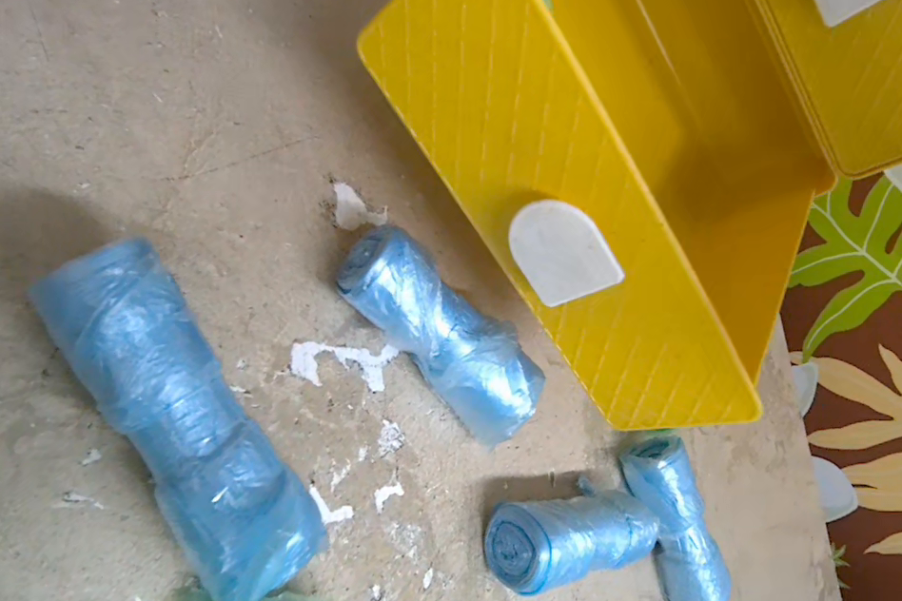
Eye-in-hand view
From end to end, how long is the blue roll at 236,502, in cm?
10.4 centimetres.
Along the viewing direction, how far away is the blue roll at 236,502, in cm?
18.9 centimetres.
